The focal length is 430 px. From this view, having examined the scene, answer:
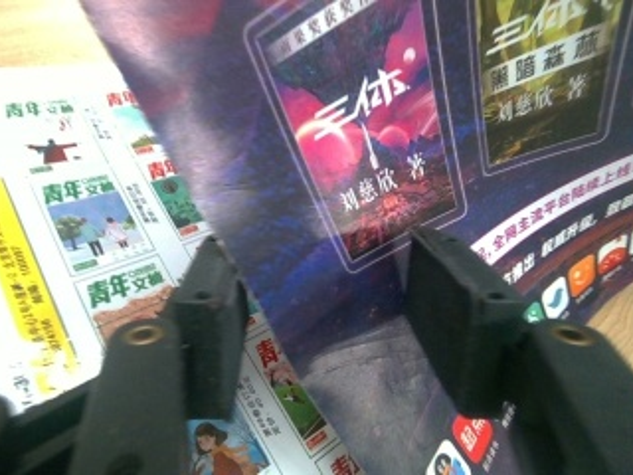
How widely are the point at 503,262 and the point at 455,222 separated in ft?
0.086

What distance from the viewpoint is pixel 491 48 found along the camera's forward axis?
0.111 metres

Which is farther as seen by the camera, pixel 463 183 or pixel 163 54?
pixel 463 183

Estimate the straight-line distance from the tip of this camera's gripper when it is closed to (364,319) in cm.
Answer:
2.0

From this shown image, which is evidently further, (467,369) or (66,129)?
(66,129)

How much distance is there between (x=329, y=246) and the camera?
10.7 centimetres

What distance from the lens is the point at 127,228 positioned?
0.422ft

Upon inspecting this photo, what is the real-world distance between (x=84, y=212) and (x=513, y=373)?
0.118 metres

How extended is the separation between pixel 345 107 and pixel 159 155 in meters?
0.079

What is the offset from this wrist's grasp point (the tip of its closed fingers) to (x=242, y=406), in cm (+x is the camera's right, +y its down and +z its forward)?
(-2.1, 3.9, 0.3)

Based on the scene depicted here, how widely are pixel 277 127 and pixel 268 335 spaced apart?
6.7 cm

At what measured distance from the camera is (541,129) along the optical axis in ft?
0.426

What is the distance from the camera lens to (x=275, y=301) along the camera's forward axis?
9.5 centimetres

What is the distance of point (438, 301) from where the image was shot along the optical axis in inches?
3.34

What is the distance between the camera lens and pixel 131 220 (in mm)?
131

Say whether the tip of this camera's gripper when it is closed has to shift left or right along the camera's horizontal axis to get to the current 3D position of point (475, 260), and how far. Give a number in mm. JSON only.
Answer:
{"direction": "right", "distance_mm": 30}

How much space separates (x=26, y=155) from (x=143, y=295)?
0.190 ft

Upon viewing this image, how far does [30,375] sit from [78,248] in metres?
0.037

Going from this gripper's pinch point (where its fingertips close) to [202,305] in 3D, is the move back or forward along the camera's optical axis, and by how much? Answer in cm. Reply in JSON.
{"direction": "back", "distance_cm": 4.2}

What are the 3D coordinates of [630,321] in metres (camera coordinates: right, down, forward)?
(0.145, 0.039, 0.211)

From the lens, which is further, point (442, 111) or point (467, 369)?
point (442, 111)

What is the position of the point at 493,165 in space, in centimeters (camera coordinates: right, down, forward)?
(5.1, -2.1, 12.8)

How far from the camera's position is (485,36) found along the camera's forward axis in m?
0.109

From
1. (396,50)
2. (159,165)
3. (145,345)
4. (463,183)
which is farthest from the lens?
(159,165)

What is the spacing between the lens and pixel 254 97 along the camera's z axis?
8.9 cm

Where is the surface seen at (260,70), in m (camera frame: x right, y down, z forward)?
(-0.012, -0.035, 0.088)

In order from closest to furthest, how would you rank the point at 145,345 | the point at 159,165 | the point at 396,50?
the point at 145,345
the point at 396,50
the point at 159,165
